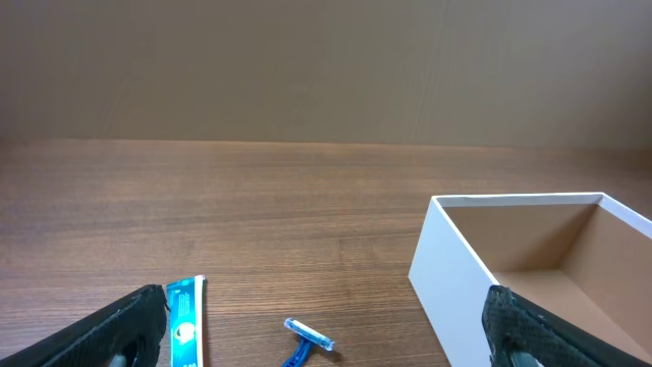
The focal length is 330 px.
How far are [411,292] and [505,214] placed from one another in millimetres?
118

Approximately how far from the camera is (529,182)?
1.825ft

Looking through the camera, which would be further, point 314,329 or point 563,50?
point 563,50

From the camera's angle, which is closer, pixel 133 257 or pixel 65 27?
pixel 133 257

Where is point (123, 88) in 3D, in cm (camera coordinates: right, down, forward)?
(-32.8, -15.6, 53.1)

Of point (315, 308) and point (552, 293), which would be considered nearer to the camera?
point (315, 308)

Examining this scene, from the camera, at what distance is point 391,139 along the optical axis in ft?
2.105

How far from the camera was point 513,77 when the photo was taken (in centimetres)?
60.5

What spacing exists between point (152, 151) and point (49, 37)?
0.691ft

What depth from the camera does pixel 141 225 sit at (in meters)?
0.381

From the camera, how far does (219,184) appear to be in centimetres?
47.5

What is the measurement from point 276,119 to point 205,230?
10.80 inches

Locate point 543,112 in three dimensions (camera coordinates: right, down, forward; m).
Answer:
(0.431, -0.143, 0.651)

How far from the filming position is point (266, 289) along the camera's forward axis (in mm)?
317

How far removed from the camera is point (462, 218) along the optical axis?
30.6 centimetres

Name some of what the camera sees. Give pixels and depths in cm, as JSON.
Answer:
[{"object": "razor", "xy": [309, 342], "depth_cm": 26.6}]

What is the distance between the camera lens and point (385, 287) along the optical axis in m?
0.331

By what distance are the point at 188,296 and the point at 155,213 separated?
0.159m
